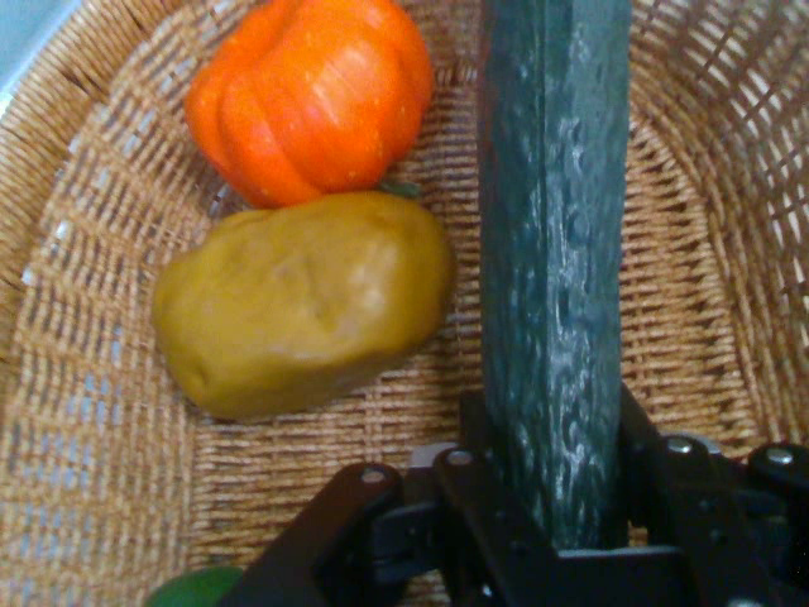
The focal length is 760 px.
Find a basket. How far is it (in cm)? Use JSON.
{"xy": [128, 492], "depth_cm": 23.7}
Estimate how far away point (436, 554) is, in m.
0.135
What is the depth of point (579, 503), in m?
0.147
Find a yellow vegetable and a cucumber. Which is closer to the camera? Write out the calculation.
Yellow vegetable: at (298, 302), depth ≈ 21.1 cm
Cucumber: at (554, 66), depth ≈ 14.4 cm
Depths: 14.4 < 21.1
Closer: cucumber
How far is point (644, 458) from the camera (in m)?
0.139
